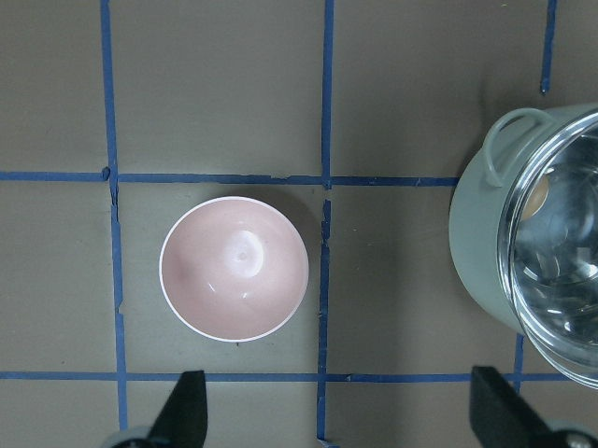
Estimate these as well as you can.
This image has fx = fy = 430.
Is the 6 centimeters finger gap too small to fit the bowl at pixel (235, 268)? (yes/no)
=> Yes.
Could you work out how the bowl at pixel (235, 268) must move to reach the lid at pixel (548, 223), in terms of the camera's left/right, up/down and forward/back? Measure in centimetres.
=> Right: 34.1 centimeters, up: 5.1 centimeters, back: 2.7 centimeters.
